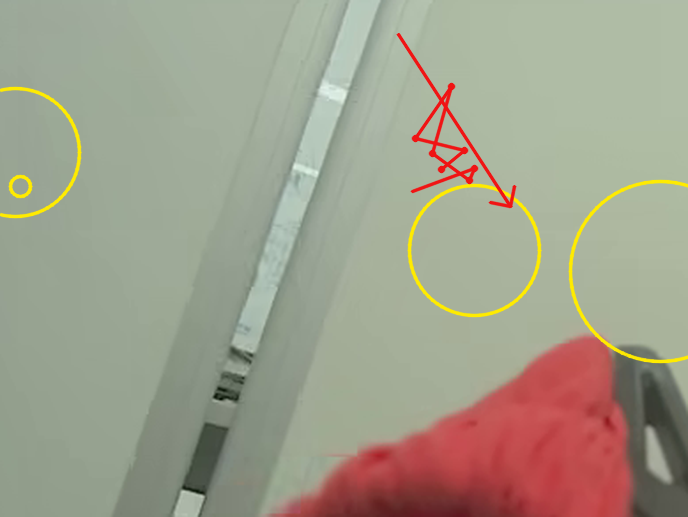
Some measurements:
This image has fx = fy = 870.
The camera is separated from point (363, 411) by 63.6 centimetres.
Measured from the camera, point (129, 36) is 62.6 centimetres away.
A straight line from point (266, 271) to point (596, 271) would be 25.6 centimetres long.
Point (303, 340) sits 63.3 centimetres from the camera.
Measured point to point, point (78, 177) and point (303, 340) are 17.4 centimetres apart.
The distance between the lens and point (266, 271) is 63.4 centimetres.
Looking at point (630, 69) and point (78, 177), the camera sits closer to point (78, 177).
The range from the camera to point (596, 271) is 68.3 centimetres.
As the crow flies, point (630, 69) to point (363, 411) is 35.7 centimetres.
